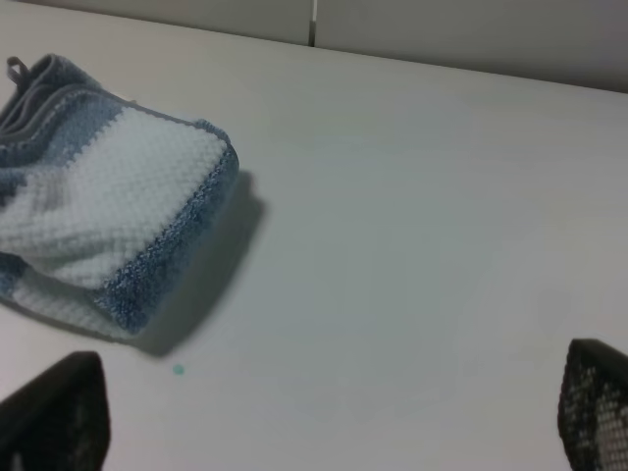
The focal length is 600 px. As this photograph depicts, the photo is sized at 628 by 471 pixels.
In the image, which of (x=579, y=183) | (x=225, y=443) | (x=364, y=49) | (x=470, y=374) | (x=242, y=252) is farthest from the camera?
(x=364, y=49)

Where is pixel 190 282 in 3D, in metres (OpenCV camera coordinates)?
(-0.094, 0.034, 0.447)

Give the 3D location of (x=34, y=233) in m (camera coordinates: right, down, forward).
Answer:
(-0.174, -0.002, 0.373)

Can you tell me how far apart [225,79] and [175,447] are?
0.384 metres

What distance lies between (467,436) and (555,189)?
0.264 metres

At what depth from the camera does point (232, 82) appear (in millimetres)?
615

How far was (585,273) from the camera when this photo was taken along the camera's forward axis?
0.483 m

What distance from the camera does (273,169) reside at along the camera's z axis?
535 mm

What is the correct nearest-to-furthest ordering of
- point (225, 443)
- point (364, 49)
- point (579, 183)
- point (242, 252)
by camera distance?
point (225, 443)
point (242, 252)
point (579, 183)
point (364, 49)

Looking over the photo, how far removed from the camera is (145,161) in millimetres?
434

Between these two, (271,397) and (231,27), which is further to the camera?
(231,27)

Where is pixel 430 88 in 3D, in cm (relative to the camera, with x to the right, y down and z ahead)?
(12.1, -15.7, 63.7)

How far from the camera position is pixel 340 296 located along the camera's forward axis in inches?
17.70

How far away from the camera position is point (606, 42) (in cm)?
62.7

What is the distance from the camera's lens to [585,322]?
45.1 centimetres

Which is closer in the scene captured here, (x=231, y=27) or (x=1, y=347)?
(x=1, y=347)

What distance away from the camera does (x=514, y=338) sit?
0.437 metres

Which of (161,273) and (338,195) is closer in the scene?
(161,273)

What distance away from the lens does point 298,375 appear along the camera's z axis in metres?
0.404

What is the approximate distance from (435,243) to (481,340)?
9.3 centimetres

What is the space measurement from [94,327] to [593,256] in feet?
1.278

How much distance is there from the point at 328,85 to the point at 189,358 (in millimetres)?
340

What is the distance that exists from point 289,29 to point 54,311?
16.22 inches
